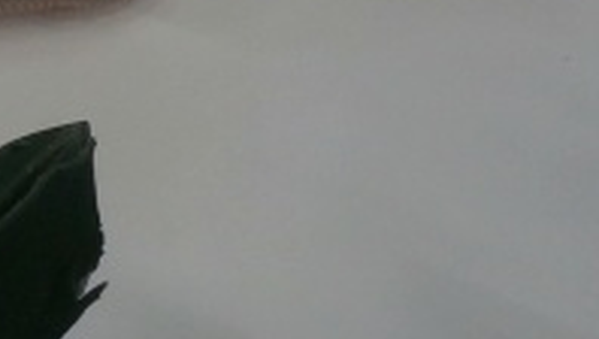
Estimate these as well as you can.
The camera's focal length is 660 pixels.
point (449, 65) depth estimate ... 26.7 cm
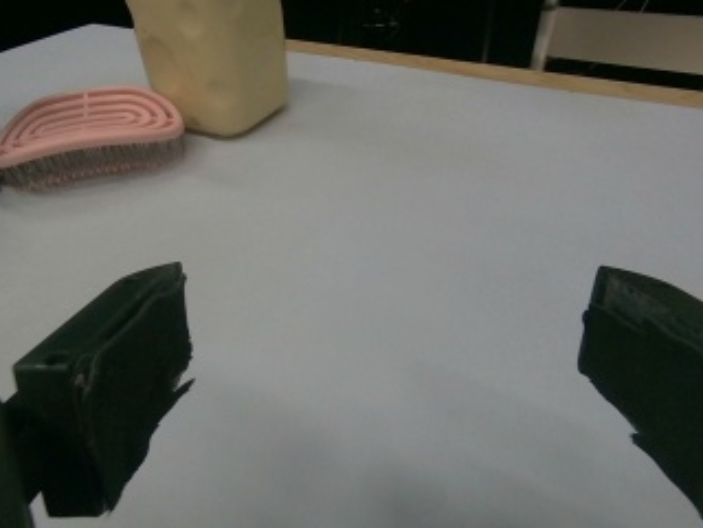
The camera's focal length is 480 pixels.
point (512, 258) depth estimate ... 23.4 cm
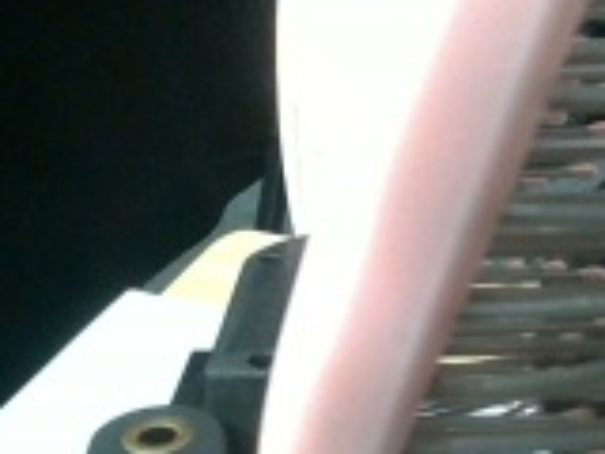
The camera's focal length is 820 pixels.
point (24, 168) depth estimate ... 117.7 cm
